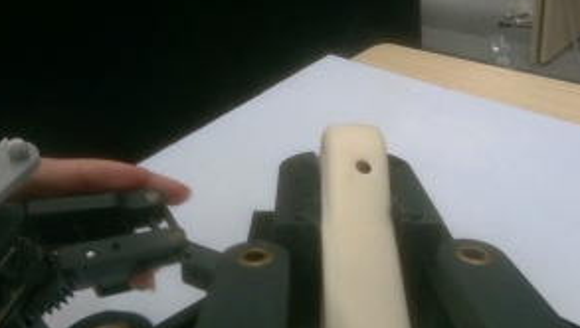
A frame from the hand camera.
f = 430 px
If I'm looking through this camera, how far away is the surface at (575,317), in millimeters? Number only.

242

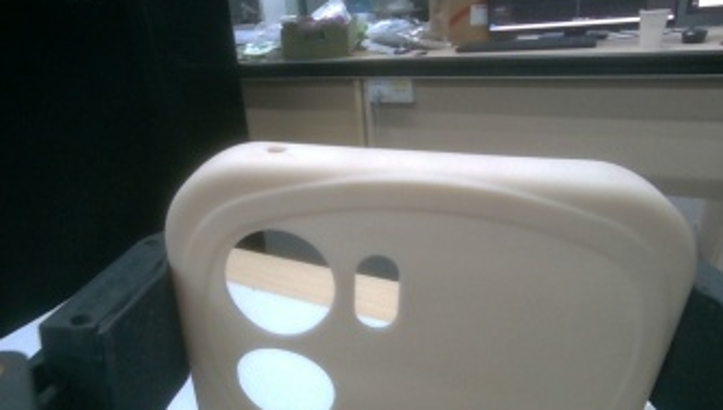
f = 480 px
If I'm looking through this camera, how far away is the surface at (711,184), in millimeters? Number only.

1402

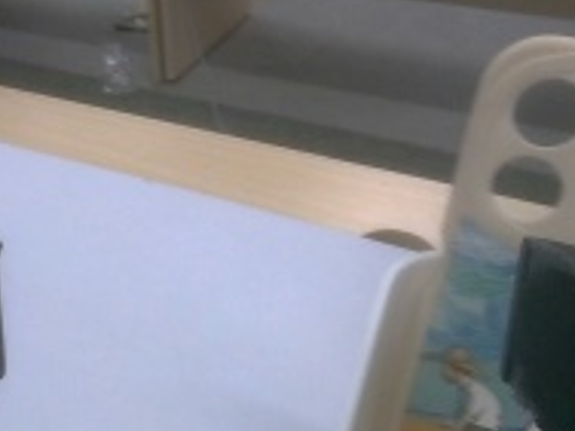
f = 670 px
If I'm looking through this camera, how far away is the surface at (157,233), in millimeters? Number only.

375

